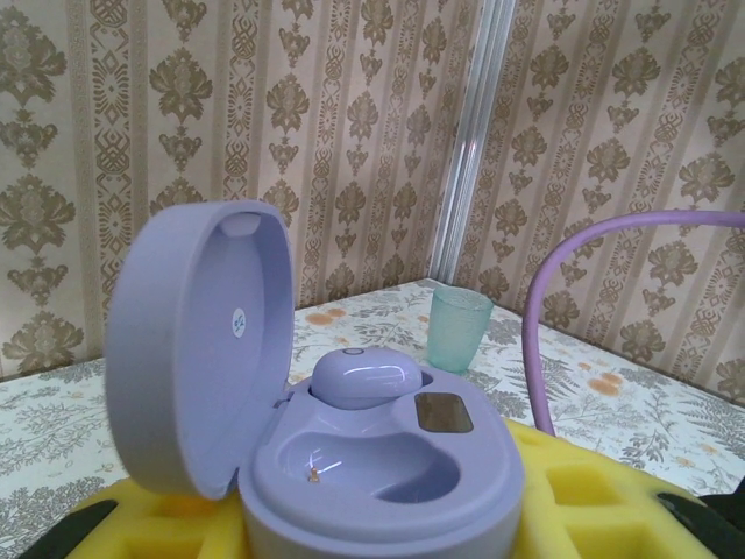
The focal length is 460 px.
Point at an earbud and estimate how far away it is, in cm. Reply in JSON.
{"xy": [353, 377], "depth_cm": 8.1}
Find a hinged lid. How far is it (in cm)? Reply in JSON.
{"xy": [200, 331], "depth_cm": 6.8}
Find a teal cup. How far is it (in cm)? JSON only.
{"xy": [461, 311], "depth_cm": 54.2}
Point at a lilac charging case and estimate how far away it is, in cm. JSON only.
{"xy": [420, 478], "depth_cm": 6.4}
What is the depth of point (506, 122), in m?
0.852
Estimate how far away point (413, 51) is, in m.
0.723
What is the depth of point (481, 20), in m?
0.823
